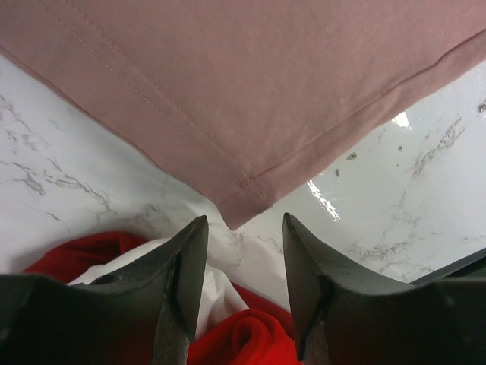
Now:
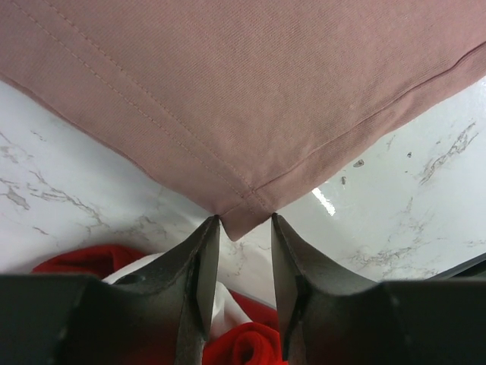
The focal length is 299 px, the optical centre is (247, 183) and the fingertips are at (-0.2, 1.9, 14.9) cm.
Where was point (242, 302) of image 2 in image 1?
[241, 291]
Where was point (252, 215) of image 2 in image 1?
[250, 204]
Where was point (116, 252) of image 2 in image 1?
[123, 238]
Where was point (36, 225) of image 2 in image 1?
[50, 211]
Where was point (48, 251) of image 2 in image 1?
[60, 236]
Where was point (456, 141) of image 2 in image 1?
[444, 136]
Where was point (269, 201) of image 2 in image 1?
[266, 190]
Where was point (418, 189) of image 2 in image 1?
[410, 183]
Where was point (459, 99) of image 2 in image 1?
[445, 95]
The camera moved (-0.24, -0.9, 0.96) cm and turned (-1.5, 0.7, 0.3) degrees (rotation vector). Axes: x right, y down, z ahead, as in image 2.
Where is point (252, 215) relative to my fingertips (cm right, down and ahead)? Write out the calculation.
In image 1: (250, 204)
Lens distortion: small
Corrected for the turn = (250, 204) rotated by (1.5, -0.7, -0.3) degrees = (246, 196)
Disparity in y = 196 − 215 = -19 px
Pixels from centre = 196 − 183 = 13 px
Depth = (focal length × move down − pixels from centre × move ahead) / disparity = (299 × (-0.9) − 13 × 0.96) / (-19) = (-269.1 − 12.48) / (-19) = -281.58 / (-19) = 14.8 cm
Right of the camera = (x − centre x) × depth / focal length = (252 − 247) × 14.8 / 299 = 0.2 cm
Down from the camera = (y − centre y) × depth / focal length = (215 − 183) × 14.8 / 299 = 1.6 cm
From the fingertips = (right, down, depth) − fingertips = (0.2, 1.6, 14.8) − (-0.2, 1.9, 14.9) = (0.4, -0.3, -0.1) cm
Between the fingers? yes
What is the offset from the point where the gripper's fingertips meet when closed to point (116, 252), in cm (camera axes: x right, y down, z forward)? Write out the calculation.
In image 1: (123, 238)
Lens distortion: small
Corrected for the turn = (123, 238) rotated by (1.5, -0.7, -0.3) degrees = (120, 231)
Disparity in y = 231 − 252 = -21 px
Pixels from centre = 231 − 183 = 48 px
Depth = (focal length × move down − pixels from centre × move ahead) / disparity = (299 × (-0.9) − 48 × 0.96) / (-21) = (-269.1 − 46.08) / (-21) = -315.18 / (-21) = 15.0 cm
Right of the camera = (x − centre x) × depth / focal length = (116 − 247) × 15.0 / 299 = -6.6 cm
Down from the camera = (y − centre y) × depth / focal length = (252 − 183) × 15.0 / 299 = 3.5 cm
From the fingertips = (right, down, depth) − fingertips = (-6.6, 3.5, 15.0) − (-0.2, 1.9, 14.9) = (-6.4, 1.6, 0.1) cm
Between the fingers? no
